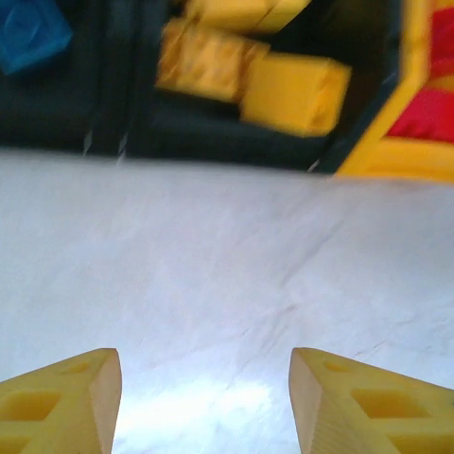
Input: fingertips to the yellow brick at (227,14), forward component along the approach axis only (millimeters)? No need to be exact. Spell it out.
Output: One hundred fifty-one millimetres.
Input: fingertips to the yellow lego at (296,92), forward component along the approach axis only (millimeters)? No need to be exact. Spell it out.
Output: One hundred nineteen millimetres.
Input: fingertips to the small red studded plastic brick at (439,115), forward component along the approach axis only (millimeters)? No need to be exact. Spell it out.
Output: One hundred sixty-eight millimetres.
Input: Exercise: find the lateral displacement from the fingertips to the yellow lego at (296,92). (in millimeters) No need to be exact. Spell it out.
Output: Forty-five millimetres right.
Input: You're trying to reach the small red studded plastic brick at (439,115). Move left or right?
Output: Right.
